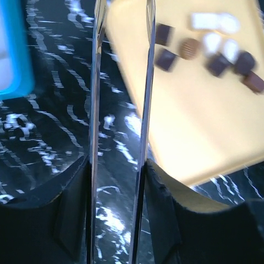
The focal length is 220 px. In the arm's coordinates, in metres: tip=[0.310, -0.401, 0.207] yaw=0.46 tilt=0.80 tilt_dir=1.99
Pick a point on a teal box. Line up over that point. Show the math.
Teal box: at (16, 49)
Going straight down, the gripper lands at: (113, 138)
Offset right in the image ≈ -0.131 m
Offset up in the image ≈ 0.120 m
Image right, in the arm's axes = (cos(yaw), sin(yaw)) = (cos(0.46), sin(0.46)) = (0.896, 0.444)
Image up, in the arm's axes = (-sin(yaw), cos(yaw)) = (-0.444, 0.896)
Move = offset right × image right + offset up × image up = -0.131 × (0.896, 0.444) + 0.120 × (-0.444, 0.896) = (-0.171, 0.049) m
New position = tip + move = (0.310, -0.401) + (-0.171, 0.049) = (0.139, -0.352) m
Length of the move = √((-0.171)² + 0.049²) = 0.178 m
Lined up before the move (within 0.02 m)? 0.178 ≥ 0.02, so no
